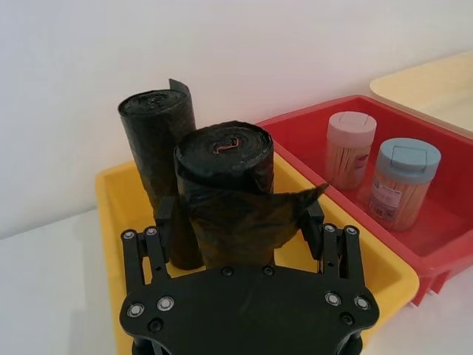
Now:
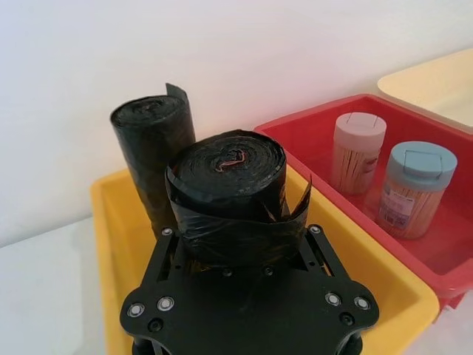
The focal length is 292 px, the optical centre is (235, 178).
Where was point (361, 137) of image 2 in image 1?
[352, 133]
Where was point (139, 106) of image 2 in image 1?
[145, 99]
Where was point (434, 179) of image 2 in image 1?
[419, 172]
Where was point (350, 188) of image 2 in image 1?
[342, 183]
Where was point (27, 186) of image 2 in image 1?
[33, 178]
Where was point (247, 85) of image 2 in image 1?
[245, 84]
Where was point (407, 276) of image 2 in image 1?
[391, 257]
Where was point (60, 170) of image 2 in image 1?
[65, 163]
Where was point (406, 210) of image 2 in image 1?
[394, 202]
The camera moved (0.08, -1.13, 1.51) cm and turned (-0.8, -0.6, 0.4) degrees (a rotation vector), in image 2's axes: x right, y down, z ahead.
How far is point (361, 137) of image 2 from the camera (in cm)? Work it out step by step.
In image 1: (352, 133)
Lens distortion: small
Without the rotation = (352, 133) rotated by (0.8, 0.6, -0.4) degrees = (356, 128)
Parallax in y = 128 - 137 = -9 px, too small to triangulate
Depth by eye: about 30.1 cm
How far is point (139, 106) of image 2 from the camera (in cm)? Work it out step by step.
In image 1: (145, 99)
Lens distortion: small
Without the rotation = (145, 99) rotated by (0.8, 0.6, -0.4) degrees = (147, 95)
Parallax in y = 95 - 106 = -11 px
Pixels from centre = 95 - 178 = -83 px
Depth = (focal length * move down - pixels from centre * move ahead) / parallax = (292 * (-1.13) - (-83) * 1.51) / (-11) = (-329.96 - (-125.33)) / (-11) = -204.63 / (-11) = 18.6 cm
